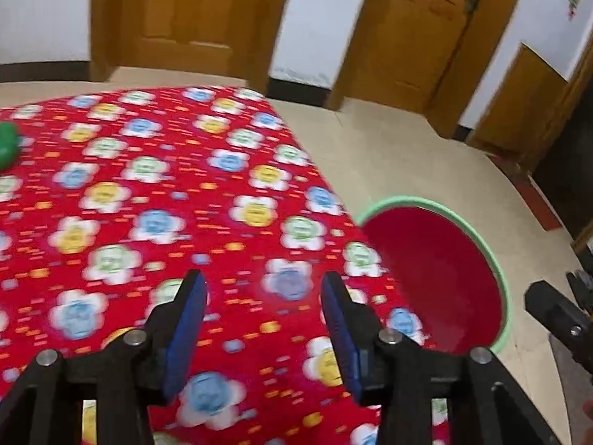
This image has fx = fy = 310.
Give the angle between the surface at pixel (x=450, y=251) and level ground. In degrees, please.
87°.
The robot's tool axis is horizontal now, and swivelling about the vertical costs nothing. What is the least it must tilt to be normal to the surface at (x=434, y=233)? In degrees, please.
7°.
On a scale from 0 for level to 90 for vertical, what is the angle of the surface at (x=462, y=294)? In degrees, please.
88°.
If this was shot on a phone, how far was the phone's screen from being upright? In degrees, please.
46°.
